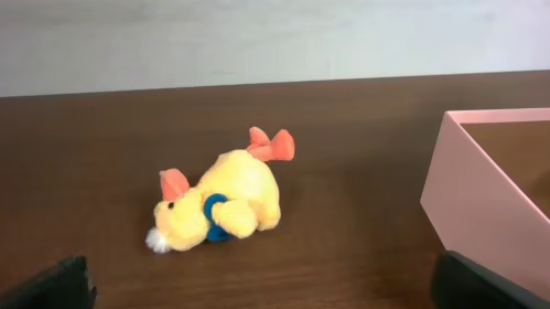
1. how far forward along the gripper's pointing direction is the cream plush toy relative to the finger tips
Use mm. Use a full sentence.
Moving straight along its axis, the tool tip reaches the level of the cream plush toy after 172 millimeters.
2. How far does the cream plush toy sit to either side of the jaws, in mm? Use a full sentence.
Measured sideways from the fingers, the position of the cream plush toy is 43 millimeters left.
